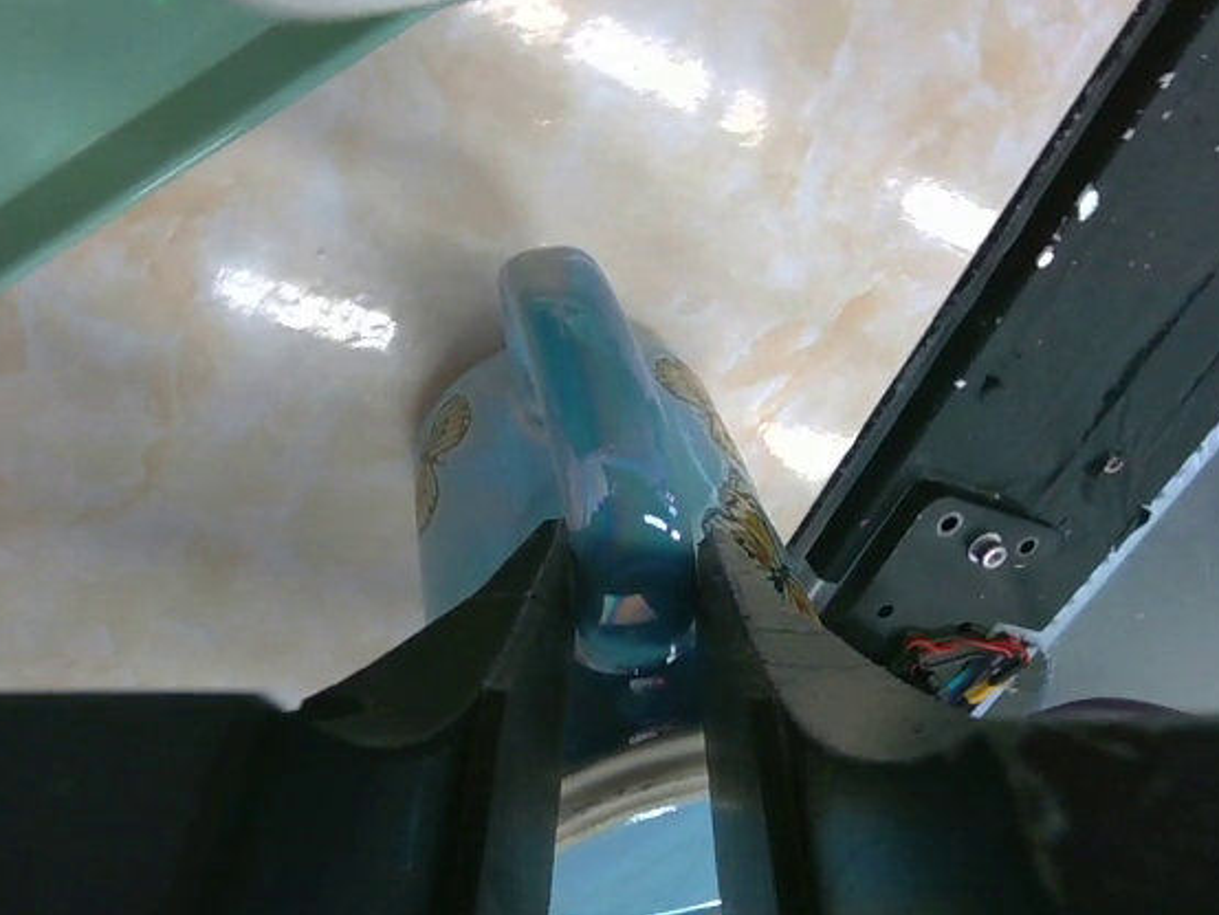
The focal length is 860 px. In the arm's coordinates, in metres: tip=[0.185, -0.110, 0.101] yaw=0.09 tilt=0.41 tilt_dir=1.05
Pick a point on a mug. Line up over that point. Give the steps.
Mug: pixel (588, 427)
Going straight down, the gripper lands at: (632, 551)
Gap right in the picture ~ -0.007 m
Gap up in the picture ~ 0.026 m
Picture right, in the arm's axes = (cos(yaw), sin(yaw)) = (cos(0.09), sin(0.09)) = (0.996, 0.090)
Picture up, in the arm's axes = (-sin(yaw), cos(yaw)) = (-0.090, 0.996)
Move = gap right * picture right + gap up * picture up = -0.007 * (0.996, 0.090) + 0.026 * (-0.090, 0.996) = (-0.009, 0.025) m
Target = tip + move = (0.185, -0.110) + (-0.009, 0.025) = (0.176, -0.085) m
Distance to move = sqrt((-0.009)**2 + 0.025**2) = 0.027 m
Lined up before moving (within 0.02 m)? 0.027 >= 0.02, so no
